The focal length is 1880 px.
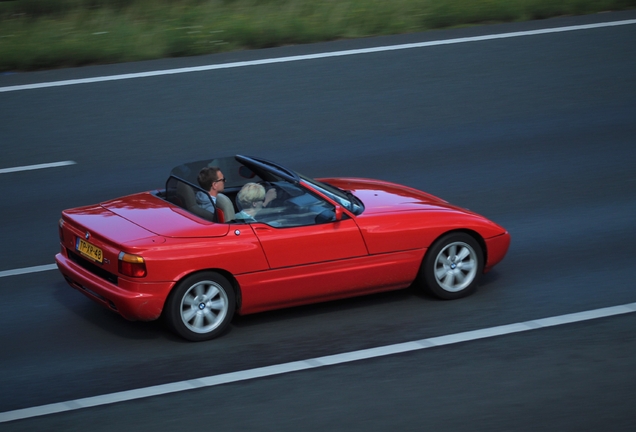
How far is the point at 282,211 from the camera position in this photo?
15.5m

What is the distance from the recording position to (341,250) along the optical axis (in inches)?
612

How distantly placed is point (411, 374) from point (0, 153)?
12836mm

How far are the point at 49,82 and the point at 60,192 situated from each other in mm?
6936

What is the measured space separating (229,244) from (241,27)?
63.5 ft

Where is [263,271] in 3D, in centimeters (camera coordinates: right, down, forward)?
(-43, 44, 1499)

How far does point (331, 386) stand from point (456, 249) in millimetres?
3627

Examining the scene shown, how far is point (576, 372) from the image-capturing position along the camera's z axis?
44.5 feet

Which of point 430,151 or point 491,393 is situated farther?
point 430,151

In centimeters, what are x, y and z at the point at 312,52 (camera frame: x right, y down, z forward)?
(-9, -279, 3200)

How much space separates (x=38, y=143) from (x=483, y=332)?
12.0 meters

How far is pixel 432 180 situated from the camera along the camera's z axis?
2333 centimetres

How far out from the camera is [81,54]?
31437 mm

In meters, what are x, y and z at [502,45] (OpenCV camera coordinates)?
(3.21, -2.97, 32.69)

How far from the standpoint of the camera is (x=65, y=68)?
30875 millimetres

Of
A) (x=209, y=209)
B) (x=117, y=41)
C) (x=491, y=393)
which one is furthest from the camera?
(x=117, y=41)

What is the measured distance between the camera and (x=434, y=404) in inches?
496

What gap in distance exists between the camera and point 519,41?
33125mm

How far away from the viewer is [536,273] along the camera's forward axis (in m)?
17.8

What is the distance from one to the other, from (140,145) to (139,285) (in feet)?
38.5

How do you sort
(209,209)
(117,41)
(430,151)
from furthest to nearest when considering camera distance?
1. (117,41)
2. (430,151)
3. (209,209)

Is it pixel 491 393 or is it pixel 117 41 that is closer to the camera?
pixel 491 393
